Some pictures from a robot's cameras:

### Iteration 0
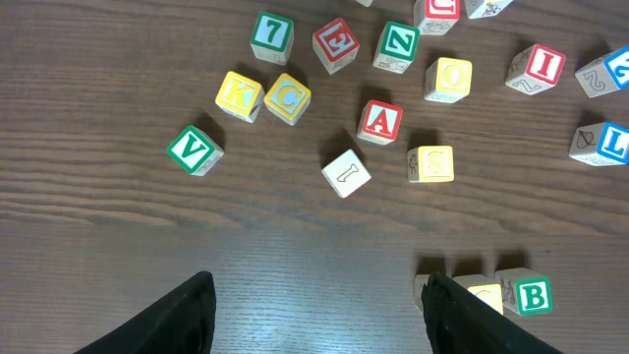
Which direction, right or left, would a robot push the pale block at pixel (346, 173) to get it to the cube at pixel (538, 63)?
Right.
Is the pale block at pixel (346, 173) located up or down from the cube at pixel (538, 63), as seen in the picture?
Down.
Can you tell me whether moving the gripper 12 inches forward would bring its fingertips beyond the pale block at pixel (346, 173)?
Yep.

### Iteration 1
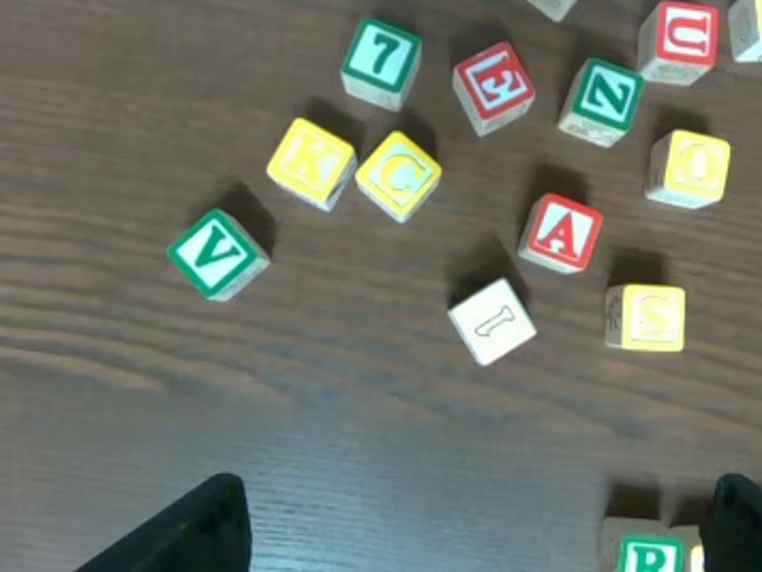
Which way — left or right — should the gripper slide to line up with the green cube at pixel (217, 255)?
Left.
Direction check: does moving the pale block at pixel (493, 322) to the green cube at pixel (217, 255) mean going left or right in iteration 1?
Left.
